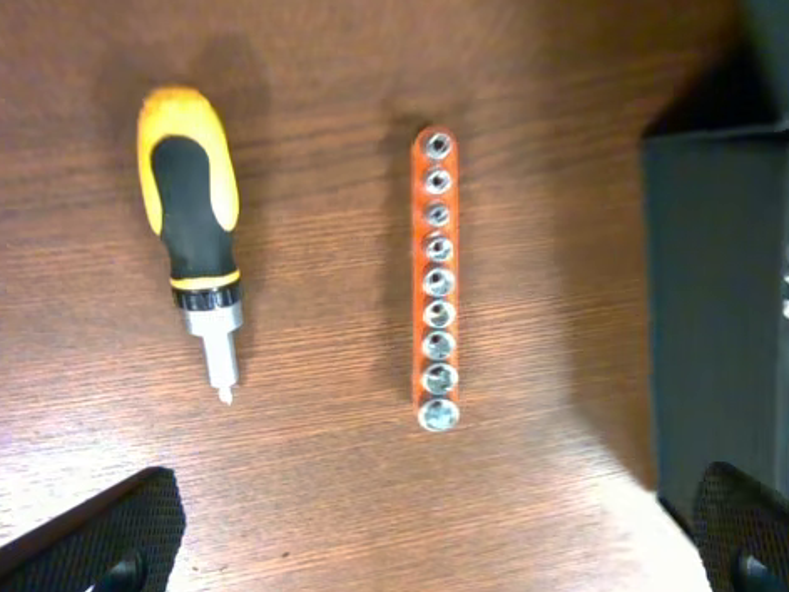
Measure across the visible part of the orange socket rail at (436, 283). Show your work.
Real size ≈ 12.0 cm
Opposite edges: (436, 127), (436, 430)
Size in pixels = 430 - 127 = 303 px
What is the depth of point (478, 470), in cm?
25.8
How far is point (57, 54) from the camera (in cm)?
18.7
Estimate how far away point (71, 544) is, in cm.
6.8
